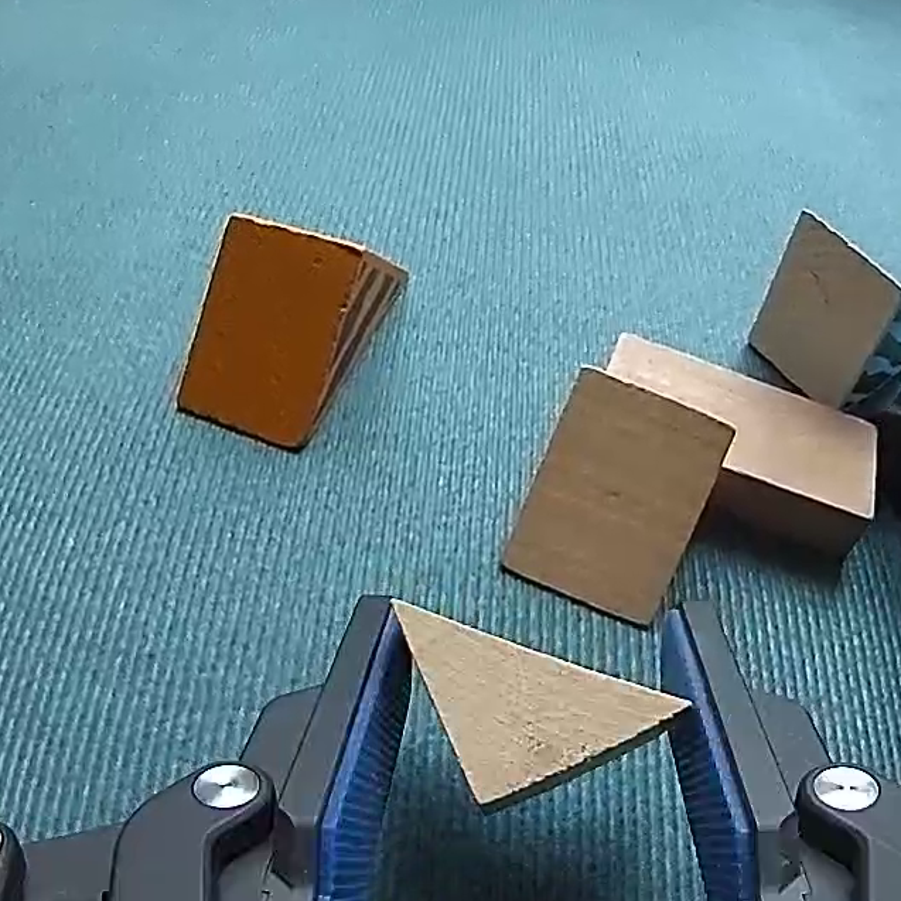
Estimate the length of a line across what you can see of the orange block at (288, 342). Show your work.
Real size: about 4.2 cm
Endpoints: (259, 439), (321, 234)
Size in the image = sqrt((321 - 259)^2 + (439 - 234)^2) = 214 px
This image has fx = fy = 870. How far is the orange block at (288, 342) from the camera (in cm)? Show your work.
Depth = focal length * real size / size in the image = 870 * 4.2 / 214 = 17.1 cm
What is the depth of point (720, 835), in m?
0.077
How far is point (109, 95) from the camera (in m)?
0.245
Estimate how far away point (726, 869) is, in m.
0.074
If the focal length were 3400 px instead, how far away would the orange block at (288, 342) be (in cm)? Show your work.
Depth = focal length * real size / size in the image = 3400 * 4.2 / 214 = 66.7 cm
